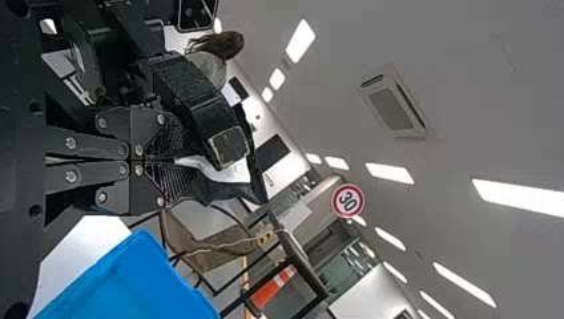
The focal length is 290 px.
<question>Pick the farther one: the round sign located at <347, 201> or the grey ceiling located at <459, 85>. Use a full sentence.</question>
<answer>Between the grey ceiling located at <459, 85> and the round sign located at <347, 201>, the one that lies farther from the camera is the round sign.</answer>
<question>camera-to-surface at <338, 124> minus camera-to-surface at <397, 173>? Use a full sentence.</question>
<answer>In this image, the surface at <338, 124> is behind the surface at <397, 173> by roughly 0.70 metres.</answer>
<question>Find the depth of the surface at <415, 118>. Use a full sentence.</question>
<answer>From the viewpoint of this photo, the surface at <415, 118> is 3.10 metres away.</answer>
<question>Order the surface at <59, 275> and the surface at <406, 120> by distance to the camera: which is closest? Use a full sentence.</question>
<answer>Weighing the surface at <59, 275> against the surface at <406, 120> for camera distance, the nearer is the surface at <59, 275>.</answer>
